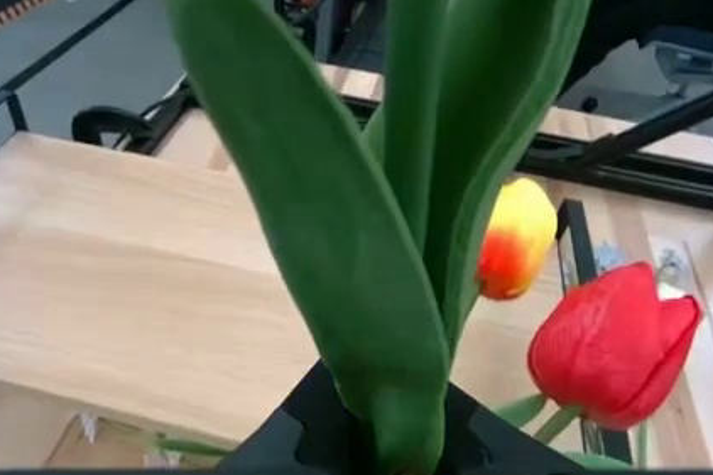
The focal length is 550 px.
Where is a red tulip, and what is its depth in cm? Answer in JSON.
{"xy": [614, 347], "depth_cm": 13.9}
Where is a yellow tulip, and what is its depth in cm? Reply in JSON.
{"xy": [516, 237], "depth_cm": 18.1}
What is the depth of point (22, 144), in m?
0.400
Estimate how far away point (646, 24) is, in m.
1.940
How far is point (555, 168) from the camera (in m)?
0.669
